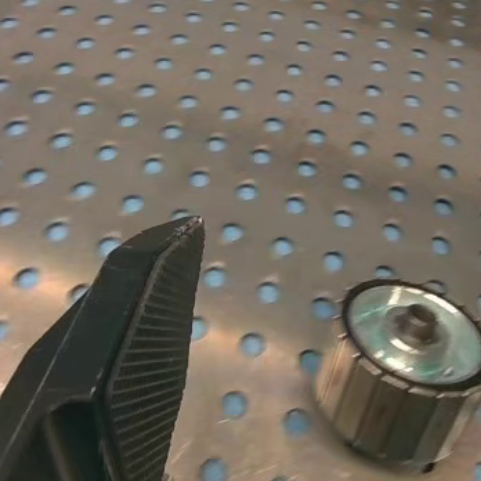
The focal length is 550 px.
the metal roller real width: 3.5 centimetres
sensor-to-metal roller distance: 11.7 centimetres
